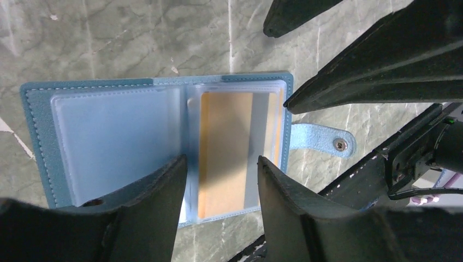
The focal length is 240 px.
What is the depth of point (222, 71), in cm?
15.0
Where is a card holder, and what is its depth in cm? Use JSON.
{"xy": [111, 126], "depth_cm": 12.7}
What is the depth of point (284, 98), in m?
0.173
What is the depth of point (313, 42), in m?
0.177
